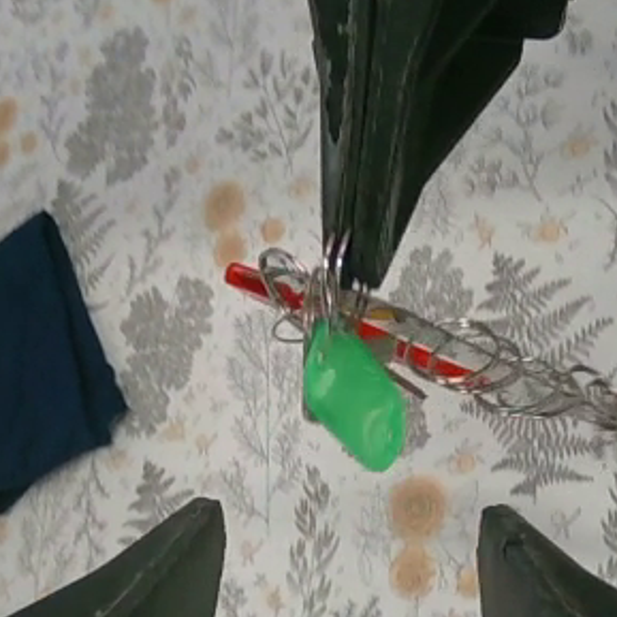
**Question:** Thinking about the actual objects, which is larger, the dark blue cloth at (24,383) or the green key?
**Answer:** The dark blue cloth

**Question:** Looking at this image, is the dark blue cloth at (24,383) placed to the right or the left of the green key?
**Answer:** Left

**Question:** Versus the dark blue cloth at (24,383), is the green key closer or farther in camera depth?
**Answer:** Closer

